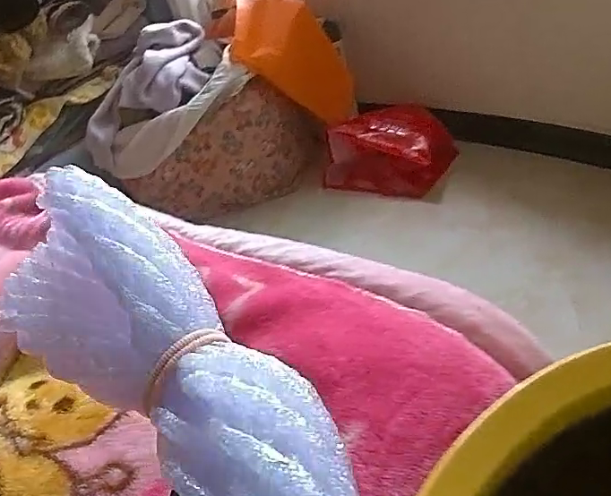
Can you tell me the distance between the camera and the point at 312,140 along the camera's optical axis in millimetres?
1607

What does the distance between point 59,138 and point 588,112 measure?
4.991 ft

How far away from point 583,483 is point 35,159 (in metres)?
1.713

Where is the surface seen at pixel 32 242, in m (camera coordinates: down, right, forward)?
(-0.016, -0.285, 0.532)

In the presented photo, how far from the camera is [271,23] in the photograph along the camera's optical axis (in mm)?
1401

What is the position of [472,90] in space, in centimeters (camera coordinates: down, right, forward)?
(-46.0, 47.1, 147.4)

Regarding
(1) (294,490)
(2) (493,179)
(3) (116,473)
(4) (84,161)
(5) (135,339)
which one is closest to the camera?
(1) (294,490)

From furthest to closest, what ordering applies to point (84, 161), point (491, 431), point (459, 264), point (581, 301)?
point (84, 161), point (459, 264), point (581, 301), point (491, 431)

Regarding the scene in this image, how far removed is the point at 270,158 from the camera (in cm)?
152.2

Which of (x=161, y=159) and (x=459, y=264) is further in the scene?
(x=161, y=159)

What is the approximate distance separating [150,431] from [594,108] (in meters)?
1.376

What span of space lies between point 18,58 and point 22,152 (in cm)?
30.7

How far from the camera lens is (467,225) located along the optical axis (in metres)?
1.261

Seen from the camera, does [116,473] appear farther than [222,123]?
No

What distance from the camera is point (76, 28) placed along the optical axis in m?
1.556

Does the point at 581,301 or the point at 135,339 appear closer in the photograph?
the point at 135,339

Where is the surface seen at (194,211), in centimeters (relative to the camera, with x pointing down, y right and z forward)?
(-10.7, -30.9, 154.2)

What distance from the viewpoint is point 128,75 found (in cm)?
144.6

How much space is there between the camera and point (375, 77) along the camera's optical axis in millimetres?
1641

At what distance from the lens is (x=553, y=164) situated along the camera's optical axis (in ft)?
4.577

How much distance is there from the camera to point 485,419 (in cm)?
19.9

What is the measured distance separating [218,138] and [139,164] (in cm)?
22.9

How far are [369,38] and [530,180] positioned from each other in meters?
0.625
